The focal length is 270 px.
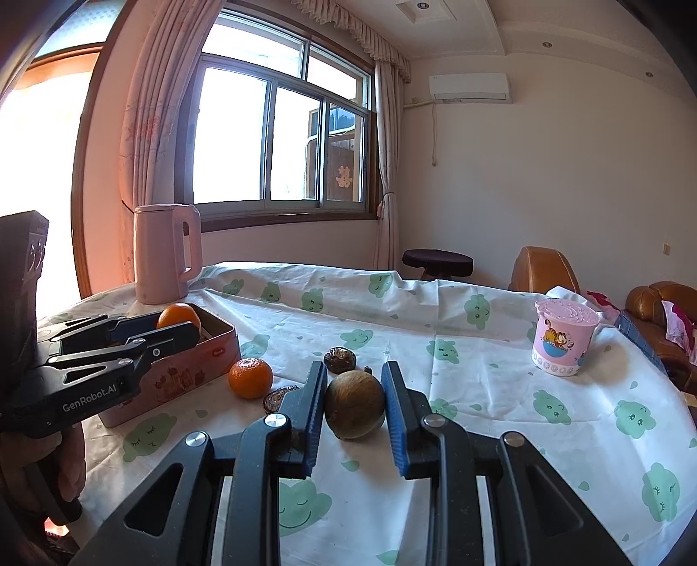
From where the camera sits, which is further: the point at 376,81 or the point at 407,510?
the point at 376,81

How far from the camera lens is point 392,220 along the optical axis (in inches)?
93.96

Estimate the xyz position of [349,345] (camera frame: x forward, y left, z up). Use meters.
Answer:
(0.367, 0.003, -0.062)

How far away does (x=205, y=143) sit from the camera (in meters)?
1.117

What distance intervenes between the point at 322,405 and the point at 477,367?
0.902 feet

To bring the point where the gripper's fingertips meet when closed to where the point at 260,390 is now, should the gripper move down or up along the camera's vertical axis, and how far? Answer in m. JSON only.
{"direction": "down", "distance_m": 0.052}

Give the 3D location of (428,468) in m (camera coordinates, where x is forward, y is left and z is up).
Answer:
(0.064, -0.022, -0.049)

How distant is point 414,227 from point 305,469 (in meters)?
2.670

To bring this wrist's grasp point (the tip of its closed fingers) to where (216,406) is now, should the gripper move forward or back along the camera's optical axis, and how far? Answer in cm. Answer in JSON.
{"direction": "forward", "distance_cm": 9.7}

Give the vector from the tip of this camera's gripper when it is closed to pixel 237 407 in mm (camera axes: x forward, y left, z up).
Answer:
(102, 114, -69)

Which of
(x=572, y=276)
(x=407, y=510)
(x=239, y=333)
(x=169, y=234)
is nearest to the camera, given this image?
(x=407, y=510)

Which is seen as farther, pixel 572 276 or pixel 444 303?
pixel 572 276

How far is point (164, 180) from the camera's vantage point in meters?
0.908

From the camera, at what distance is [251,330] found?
0.382 metres

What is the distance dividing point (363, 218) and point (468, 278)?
1121 millimetres

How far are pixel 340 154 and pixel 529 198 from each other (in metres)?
1.695

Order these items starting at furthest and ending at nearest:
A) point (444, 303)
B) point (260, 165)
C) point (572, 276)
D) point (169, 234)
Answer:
point (260, 165), point (572, 276), point (169, 234), point (444, 303)

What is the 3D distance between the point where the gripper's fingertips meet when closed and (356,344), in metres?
0.239

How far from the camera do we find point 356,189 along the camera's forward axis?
2305 millimetres

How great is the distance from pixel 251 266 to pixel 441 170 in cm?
231.4

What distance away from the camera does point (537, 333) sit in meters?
0.307

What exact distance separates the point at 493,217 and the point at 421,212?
71.5cm

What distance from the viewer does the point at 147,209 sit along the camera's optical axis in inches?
16.24

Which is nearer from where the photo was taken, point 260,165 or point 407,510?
point 407,510

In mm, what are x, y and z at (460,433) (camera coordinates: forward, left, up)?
(70, -33, -41)

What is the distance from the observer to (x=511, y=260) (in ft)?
6.805

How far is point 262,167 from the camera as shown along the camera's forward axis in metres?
1.453
